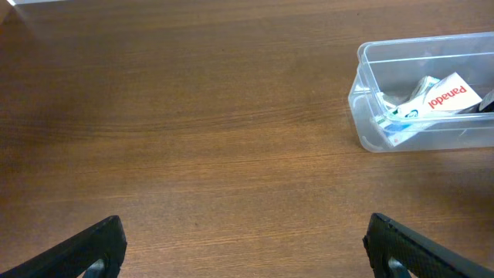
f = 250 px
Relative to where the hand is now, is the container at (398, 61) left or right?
right
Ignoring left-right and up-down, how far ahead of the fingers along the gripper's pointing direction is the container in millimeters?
It's 304 millimeters.
